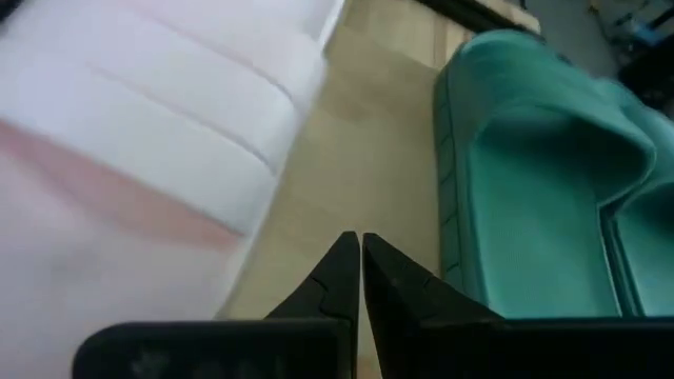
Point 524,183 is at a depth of 19 cm.
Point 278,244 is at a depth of 14 cm.
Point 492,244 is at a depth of 16 cm.
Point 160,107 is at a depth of 10 cm.
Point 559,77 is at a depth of 18 cm.
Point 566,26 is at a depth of 302 cm.
